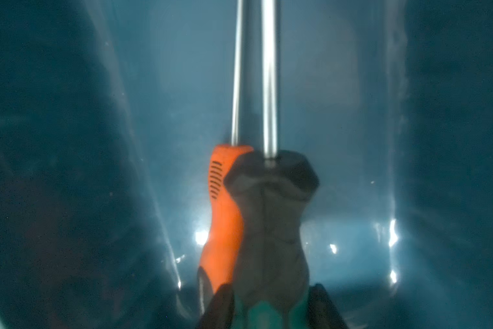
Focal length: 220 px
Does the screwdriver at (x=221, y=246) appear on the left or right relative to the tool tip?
Left, as far as I can tell.

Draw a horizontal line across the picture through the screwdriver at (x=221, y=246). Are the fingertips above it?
No.

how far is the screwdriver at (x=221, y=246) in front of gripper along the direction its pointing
0.5 inches.

